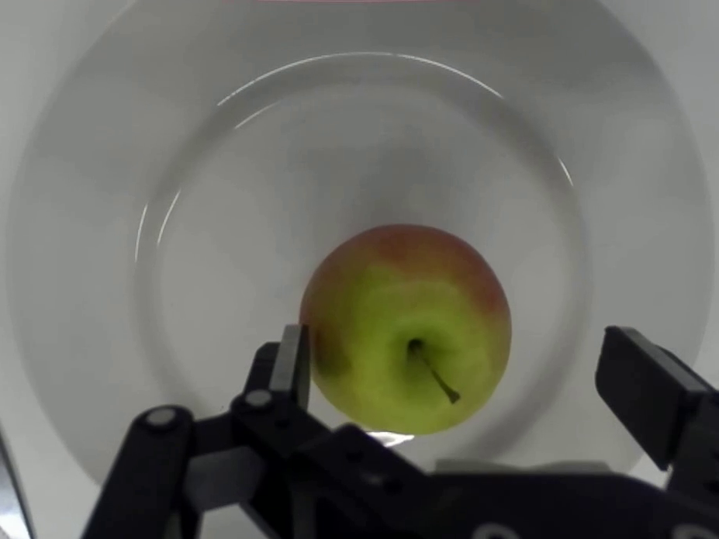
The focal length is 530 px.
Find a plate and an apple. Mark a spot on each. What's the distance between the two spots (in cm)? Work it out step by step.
Plate: pixel (77, 233), depth ~ 19.1 cm
Apple: pixel (417, 326), depth ~ 14.8 cm
Difference in the image plane ~ 12.0 cm
Depth difference = 19.1 - 14.8 = 4.3 cm
Distance = sqrt(difference in the image plane**2 + depth difference**2) = sqrt(12.0**2 + 4.3**2) = 12.7 cm
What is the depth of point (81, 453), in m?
0.207
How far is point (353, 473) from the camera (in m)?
0.085
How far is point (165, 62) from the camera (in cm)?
17.7
